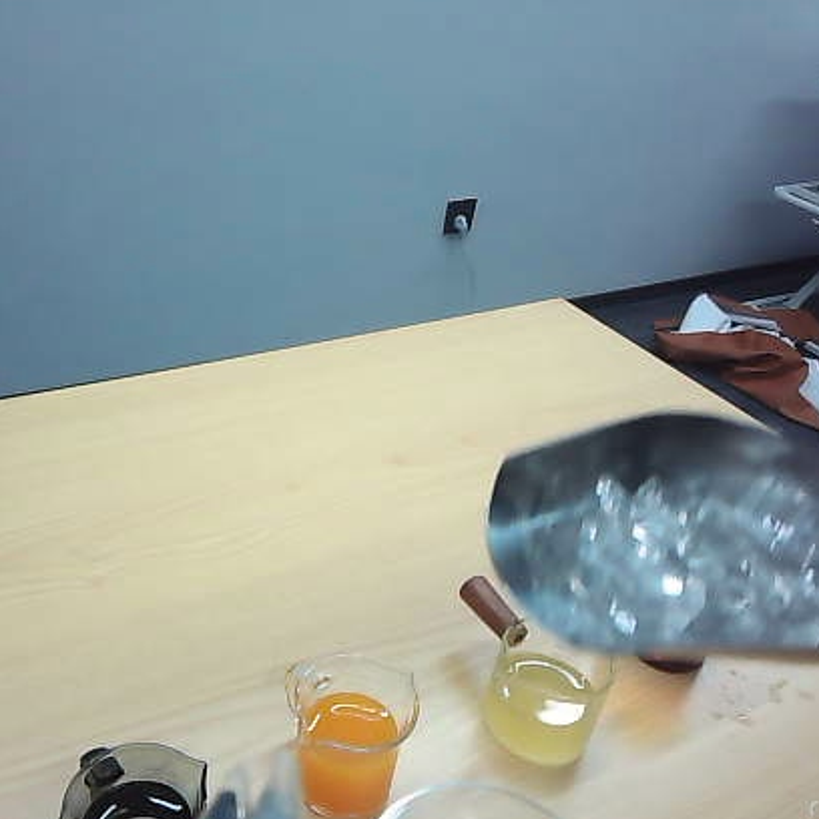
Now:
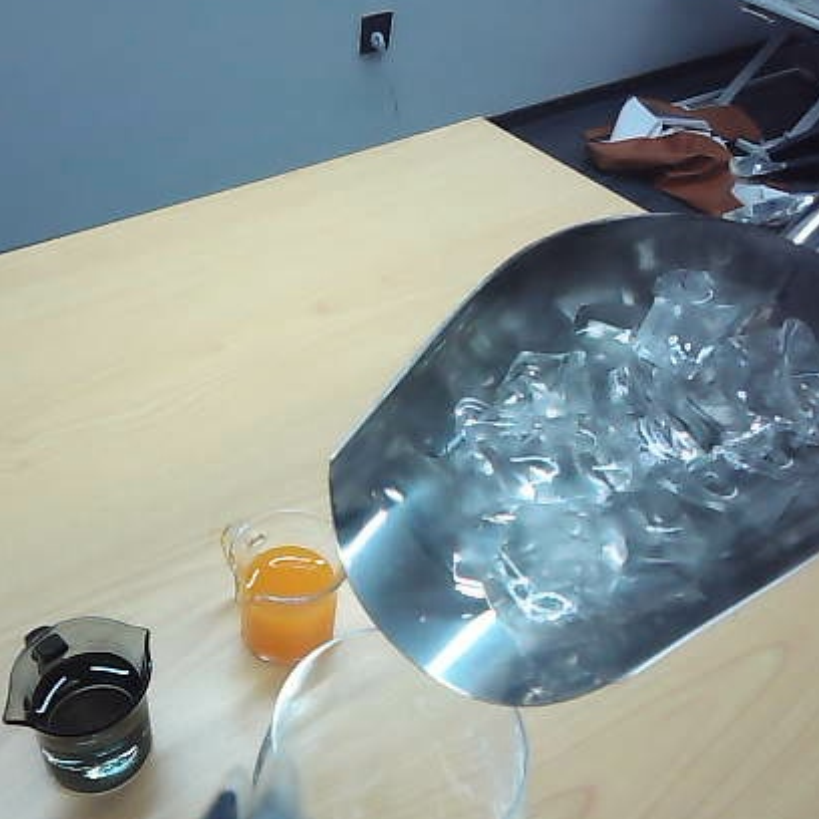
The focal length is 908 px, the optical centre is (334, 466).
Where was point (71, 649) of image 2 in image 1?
[125, 775]
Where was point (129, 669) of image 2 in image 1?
[182, 804]
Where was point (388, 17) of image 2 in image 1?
[472, 203]
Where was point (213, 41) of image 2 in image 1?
[309, 211]
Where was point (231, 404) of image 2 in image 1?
[304, 544]
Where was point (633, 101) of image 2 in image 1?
[703, 297]
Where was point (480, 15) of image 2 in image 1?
[560, 208]
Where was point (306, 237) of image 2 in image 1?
[388, 393]
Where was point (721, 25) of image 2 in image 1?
[791, 234]
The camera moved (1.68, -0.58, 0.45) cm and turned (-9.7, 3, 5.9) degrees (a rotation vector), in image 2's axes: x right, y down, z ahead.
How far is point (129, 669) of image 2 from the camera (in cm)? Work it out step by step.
In image 1: (182, 804)
Lens distortion: small
Corrected for the turn = (182, 804) rotated by (9.7, -3, -5.9) degrees = (168, 656)
Parallax in x = 168 - 129 = 39 px
Pixels from centre = 168 - 334 = -166 px
Depth = (focal length * move right - pixels from centre * move ahead) / parallax = (908 * 1.68 - (-166) * 0.45) / 39 = (1525.44 - (-74.7)) / 39 = 1600.14 / 39 = 41.0 cm
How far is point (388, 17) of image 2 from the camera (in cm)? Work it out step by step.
In image 1: (472, 203)
Lens distortion: small
Corrected for the turn = (472, 203) rotated by (9.7, -3, -5.9) degrees = (394, 17)
Parallax in x = 394 - 388 = 6 px, too small to triangulate
Depth by eye ~ 224.5 cm
